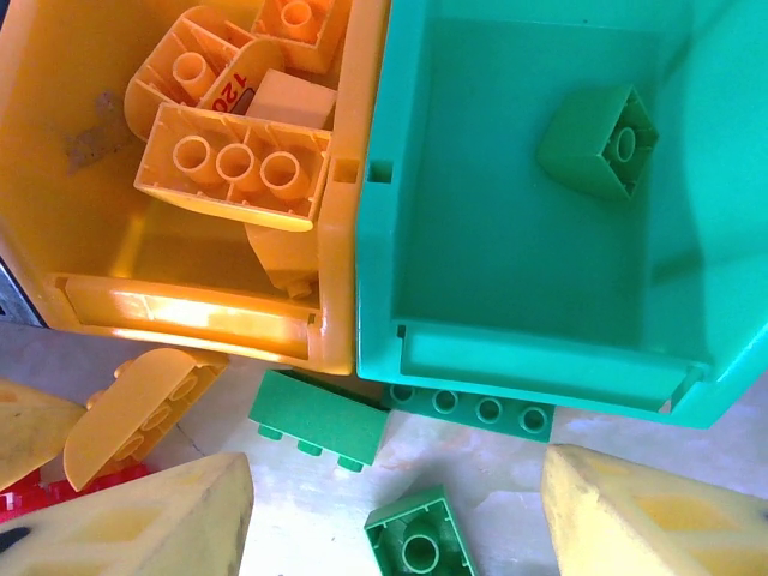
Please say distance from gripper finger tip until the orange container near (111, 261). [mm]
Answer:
162 millimetres
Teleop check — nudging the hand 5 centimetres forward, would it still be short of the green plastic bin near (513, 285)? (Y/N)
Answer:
Y
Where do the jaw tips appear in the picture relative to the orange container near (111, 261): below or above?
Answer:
below
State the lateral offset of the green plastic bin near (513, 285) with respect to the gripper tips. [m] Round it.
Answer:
0.05 metres to the right
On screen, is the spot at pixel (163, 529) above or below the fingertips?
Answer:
below
